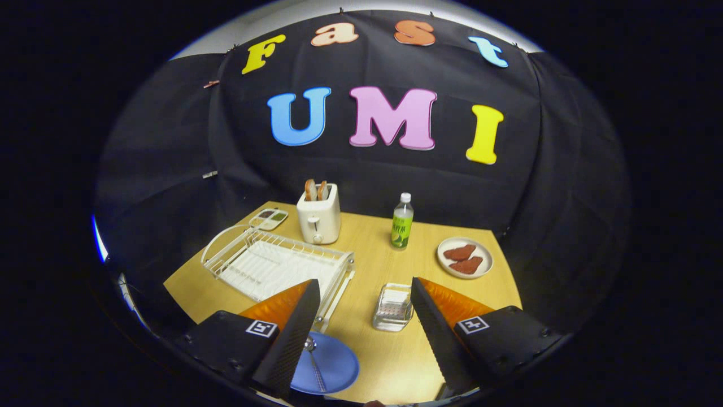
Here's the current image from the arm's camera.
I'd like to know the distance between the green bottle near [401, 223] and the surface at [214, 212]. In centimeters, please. 107.7 centimeters
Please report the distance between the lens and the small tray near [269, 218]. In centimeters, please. 73.9 centimeters
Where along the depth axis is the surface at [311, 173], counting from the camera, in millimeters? 834 millimeters
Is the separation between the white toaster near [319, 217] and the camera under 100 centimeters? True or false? true
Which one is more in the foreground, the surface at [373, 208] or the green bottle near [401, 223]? the green bottle near [401, 223]
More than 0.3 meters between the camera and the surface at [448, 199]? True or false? true
